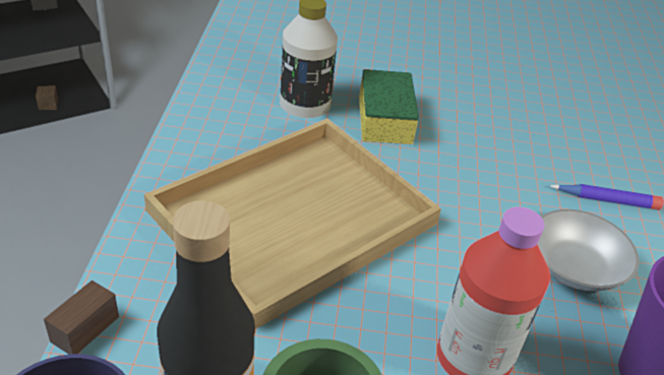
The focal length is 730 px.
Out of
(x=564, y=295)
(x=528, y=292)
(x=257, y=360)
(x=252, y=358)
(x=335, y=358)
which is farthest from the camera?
(x=564, y=295)

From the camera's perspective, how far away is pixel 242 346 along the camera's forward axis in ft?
1.452

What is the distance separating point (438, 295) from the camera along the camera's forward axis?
0.674 metres

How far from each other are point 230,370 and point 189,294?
0.063 meters

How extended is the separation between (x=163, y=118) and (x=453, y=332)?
1.420ft

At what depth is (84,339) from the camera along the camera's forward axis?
0.596 meters

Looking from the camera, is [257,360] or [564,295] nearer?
[257,360]

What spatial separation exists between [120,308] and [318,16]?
0.372m

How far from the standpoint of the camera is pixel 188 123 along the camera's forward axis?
0.837 m

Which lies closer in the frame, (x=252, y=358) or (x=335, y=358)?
(x=252, y=358)

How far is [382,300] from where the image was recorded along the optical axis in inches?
26.14

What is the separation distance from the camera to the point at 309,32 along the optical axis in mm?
802

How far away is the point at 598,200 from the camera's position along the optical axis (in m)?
0.798

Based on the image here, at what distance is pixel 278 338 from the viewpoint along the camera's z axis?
622mm

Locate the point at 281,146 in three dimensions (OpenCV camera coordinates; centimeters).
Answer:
(-5.5, -4.4, 79.5)

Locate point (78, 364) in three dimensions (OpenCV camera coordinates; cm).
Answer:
(-16.6, 11.6, 48.4)

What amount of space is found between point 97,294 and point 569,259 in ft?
1.459
